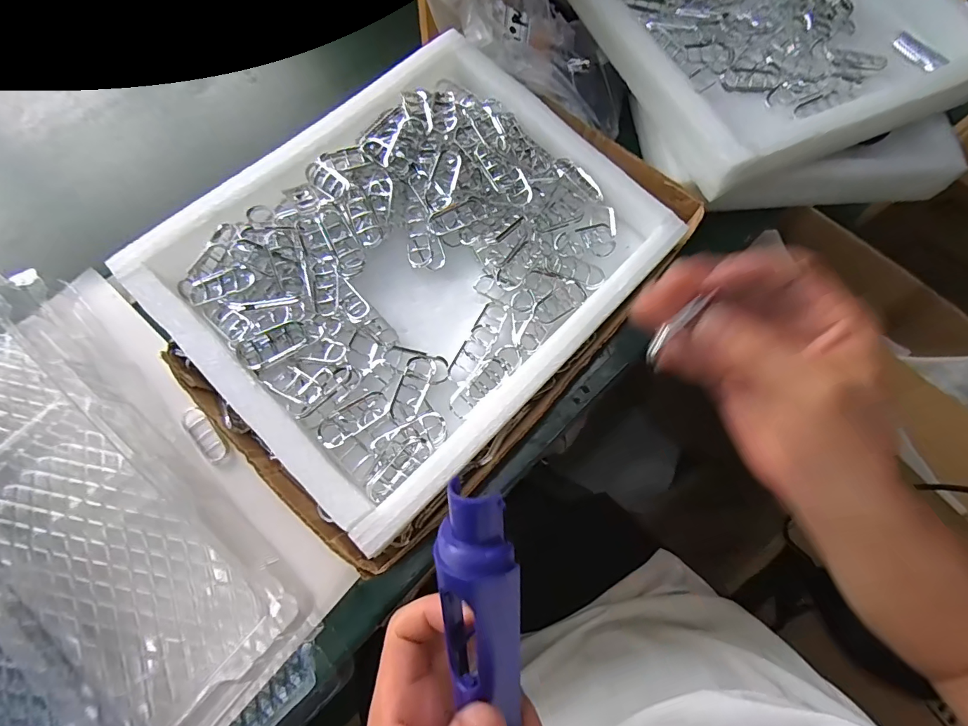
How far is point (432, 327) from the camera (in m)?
0.329
